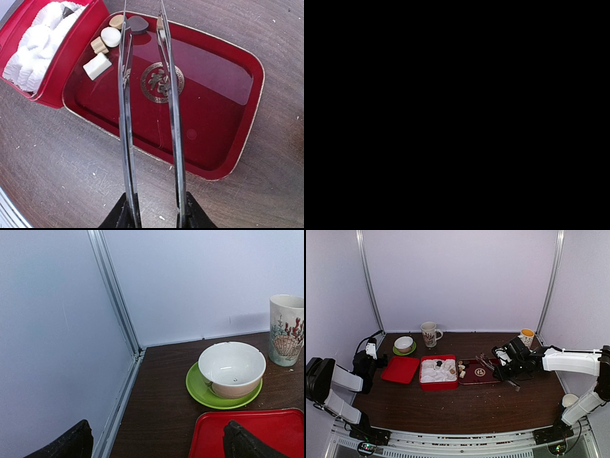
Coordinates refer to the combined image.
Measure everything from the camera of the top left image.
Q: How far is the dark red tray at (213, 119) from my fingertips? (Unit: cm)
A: 12.5 centimetres
